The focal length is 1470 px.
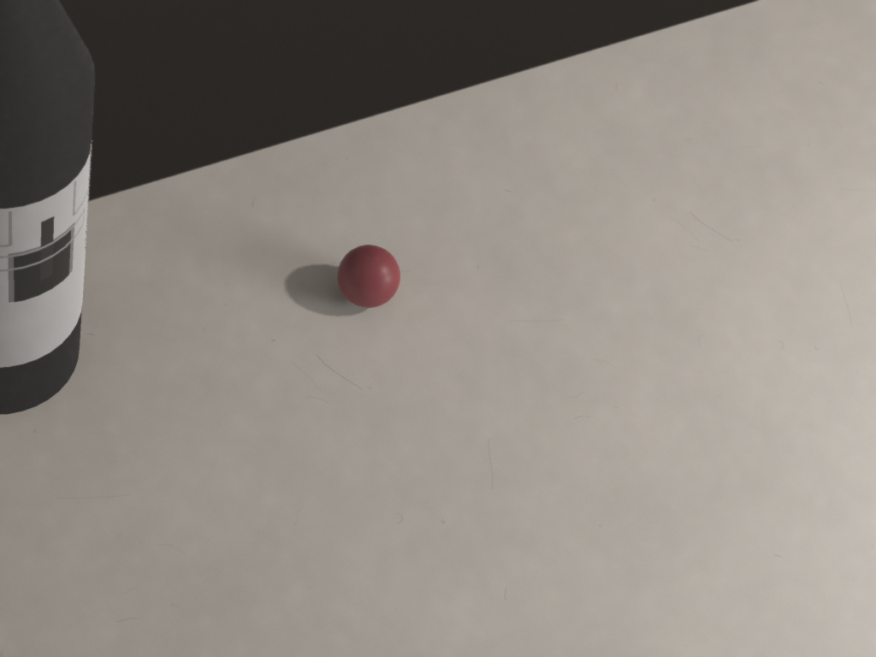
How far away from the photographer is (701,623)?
0.698 metres

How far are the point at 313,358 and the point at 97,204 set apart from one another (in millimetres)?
141

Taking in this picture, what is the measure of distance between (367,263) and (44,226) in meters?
0.198

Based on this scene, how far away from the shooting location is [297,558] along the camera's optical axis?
670mm

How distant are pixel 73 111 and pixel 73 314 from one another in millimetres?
136

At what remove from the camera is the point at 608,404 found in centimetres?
76.0

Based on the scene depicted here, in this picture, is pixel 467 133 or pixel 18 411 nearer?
pixel 18 411

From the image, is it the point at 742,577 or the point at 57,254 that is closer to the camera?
the point at 57,254

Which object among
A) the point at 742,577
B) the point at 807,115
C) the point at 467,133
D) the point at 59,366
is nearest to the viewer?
the point at 59,366

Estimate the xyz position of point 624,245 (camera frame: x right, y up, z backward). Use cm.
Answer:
(10.5, 4.6, -82.6)

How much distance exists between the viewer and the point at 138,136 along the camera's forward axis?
124.3 centimetres

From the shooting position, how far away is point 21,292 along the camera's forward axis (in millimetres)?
606

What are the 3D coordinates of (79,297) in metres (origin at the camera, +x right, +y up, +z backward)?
(-0.159, 0.014, -0.654)

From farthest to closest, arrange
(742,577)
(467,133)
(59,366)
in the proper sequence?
(467,133), (742,577), (59,366)

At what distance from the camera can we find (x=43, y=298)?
0.619 meters

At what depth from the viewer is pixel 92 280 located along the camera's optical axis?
2.399 feet

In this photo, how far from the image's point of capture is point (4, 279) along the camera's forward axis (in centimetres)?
59.5

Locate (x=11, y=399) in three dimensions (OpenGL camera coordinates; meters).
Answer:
(-0.194, -0.032, -0.670)

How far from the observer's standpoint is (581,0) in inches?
57.04

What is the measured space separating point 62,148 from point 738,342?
40.3cm

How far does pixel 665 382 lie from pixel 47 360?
318 mm

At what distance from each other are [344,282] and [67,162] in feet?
0.681

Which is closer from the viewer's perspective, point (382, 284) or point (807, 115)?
point (382, 284)
